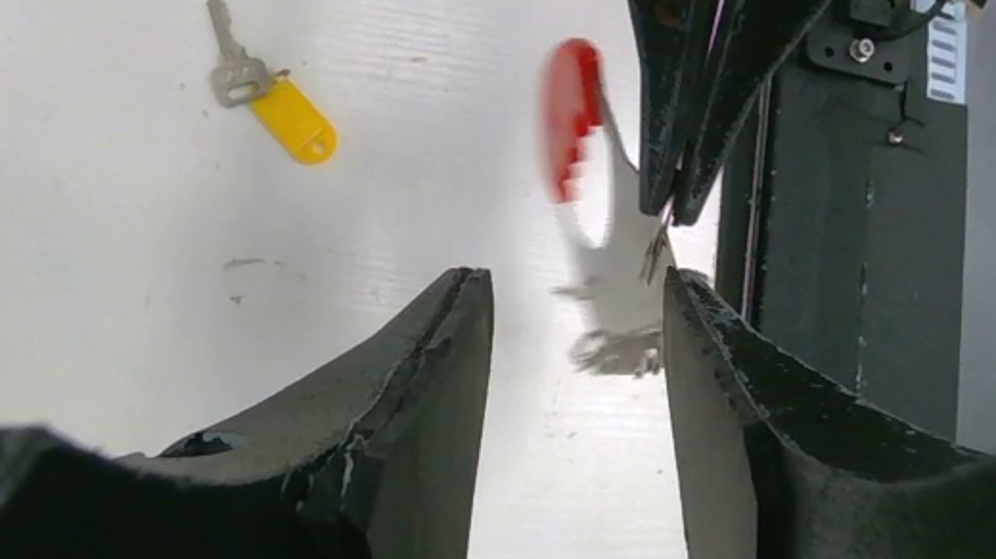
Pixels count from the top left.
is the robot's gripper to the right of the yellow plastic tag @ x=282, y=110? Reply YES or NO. YES
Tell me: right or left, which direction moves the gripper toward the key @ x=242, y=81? Left
